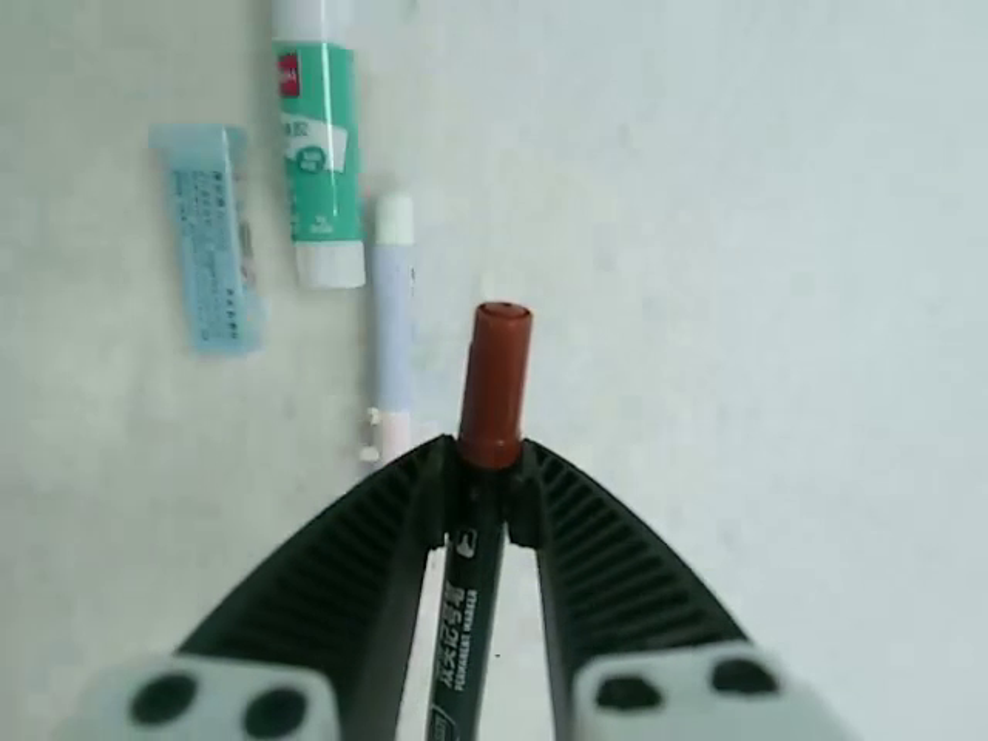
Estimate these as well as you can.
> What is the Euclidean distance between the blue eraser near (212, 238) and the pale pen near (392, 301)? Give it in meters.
roughly 0.060 m
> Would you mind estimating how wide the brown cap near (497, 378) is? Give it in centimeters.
roughly 1.1 cm
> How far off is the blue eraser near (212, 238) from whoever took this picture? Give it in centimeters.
roughly 22.0 cm
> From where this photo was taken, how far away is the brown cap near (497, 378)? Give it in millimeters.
roughly 128 mm
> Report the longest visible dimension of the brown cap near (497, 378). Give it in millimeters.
roughly 32 mm
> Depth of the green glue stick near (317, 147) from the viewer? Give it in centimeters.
roughly 20.7 cm
